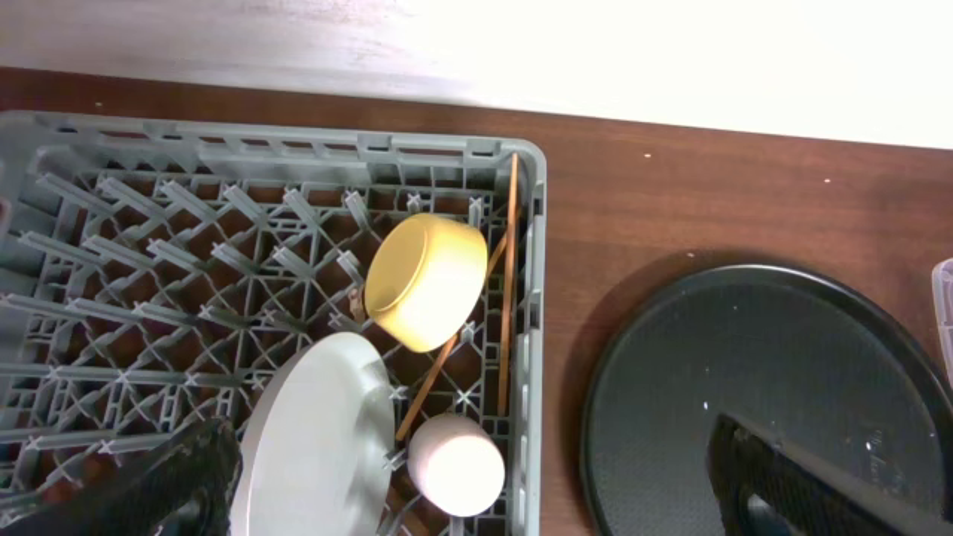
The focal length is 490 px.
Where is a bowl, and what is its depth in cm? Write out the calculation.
Position in the image: (425, 279)
Endpoints: (396, 338), (454, 221)
Apparent size = √((454 − 396)² + (338 − 221)²) = 131 px
Physical size ≈ 10.5 cm
Distance = focal length × physical size / apparent size = 490 × 10.5 / 131 = 39.3 cm
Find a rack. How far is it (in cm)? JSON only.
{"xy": [151, 224], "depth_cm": 48.1}
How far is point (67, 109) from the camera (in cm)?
52.8
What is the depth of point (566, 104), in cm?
53.3
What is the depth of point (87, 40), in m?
0.49
